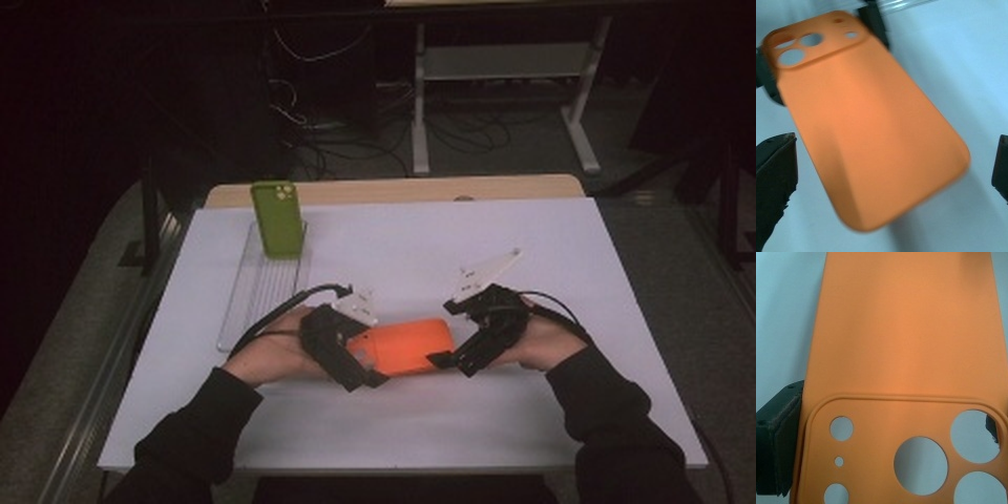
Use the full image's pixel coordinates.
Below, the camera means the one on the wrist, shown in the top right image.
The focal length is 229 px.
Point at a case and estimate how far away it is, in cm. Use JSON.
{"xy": [871, 136], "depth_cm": 11.9}
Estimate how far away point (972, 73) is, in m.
0.229
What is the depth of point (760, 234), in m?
0.068
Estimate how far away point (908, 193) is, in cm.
10.5
